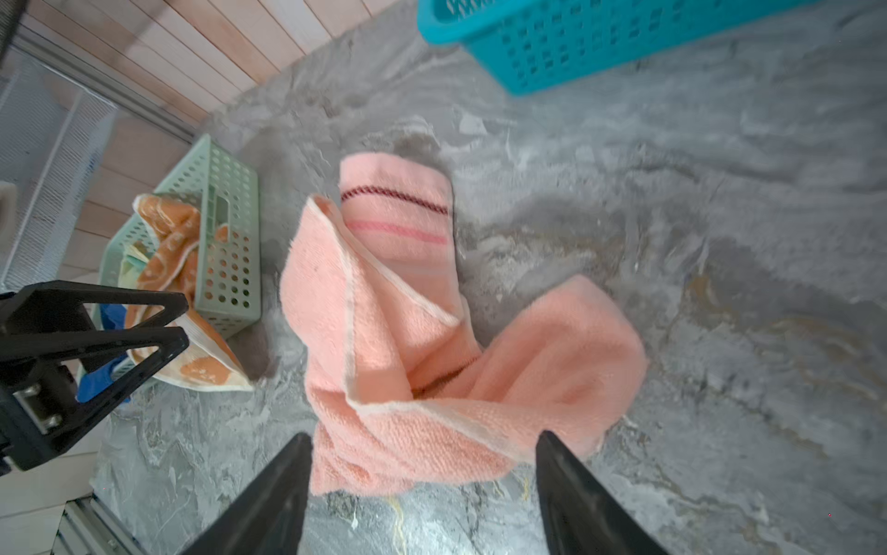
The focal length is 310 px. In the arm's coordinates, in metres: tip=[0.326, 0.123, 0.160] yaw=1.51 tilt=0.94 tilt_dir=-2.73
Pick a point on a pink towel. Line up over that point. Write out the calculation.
Pink towel: pixel (432, 409)
Where the gripper would land: (496, 425)
Gap right in the image ~ -0.031 m
Gap up in the image ~ 0.006 m
Image right, in the arm's axes = (cos(yaw), sin(yaw)) = (cos(1.51), sin(1.51)) = (0.061, 0.998)
Image up, in the arm's axes = (-sin(yaw), cos(yaw)) = (-0.998, 0.061)
Move = gap right * image right + gap up * image up = -0.031 * (0.061, 0.998) + 0.006 * (-0.998, 0.061) = (-0.008, -0.031) m
Target = tip + move = (0.326, 0.123) + (-0.008, -0.031) = (0.318, 0.092) m
Length of the move = sqrt((-0.008)**2 + (-0.031)**2) = 0.032 m
Lined up already (within 0.02 m)? 0.032 >= 0.02, so no
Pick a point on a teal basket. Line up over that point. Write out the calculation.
Teal basket: pixel (540, 43)
Where the gripper would land: (496, 425)
Gap right in the image ~ 0.047 m
Gap up in the image ~ 0.224 m
Image right, in the arm's axes = (cos(yaw), sin(yaw)) = (cos(1.51), sin(1.51)) = (0.061, 0.998)
Image up, in the arm's axes = (-sin(yaw), cos(yaw)) = (-0.998, 0.061)
Move = gap right * image right + gap up * image up = 0.047 * (0.061, 0.998) + 0.224 * (-0.998, 0.061) = (-0.221, 0.061) m
Target = tip + move = (0.326, 0.123) + (-0.221, 0.061) = (0.105, 0.184) m
Length of the move = sqrt((-0.221)**2 + 0.061**2) = 0.229 m
Lined up already (within 0.02 m)? 0.229 >= 0.02, so no
